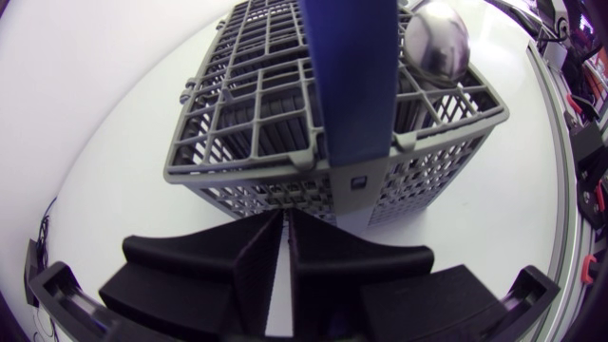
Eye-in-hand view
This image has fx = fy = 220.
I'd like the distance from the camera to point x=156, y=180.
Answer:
24.0 centimeters
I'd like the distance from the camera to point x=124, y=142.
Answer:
31.4 centimeters
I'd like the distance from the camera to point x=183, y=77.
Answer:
37.9 centimeters
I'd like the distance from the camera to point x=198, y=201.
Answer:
20.7 centimeters
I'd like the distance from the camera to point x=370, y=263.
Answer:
3.7 centimeters
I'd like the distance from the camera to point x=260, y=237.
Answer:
6.7 centimeters
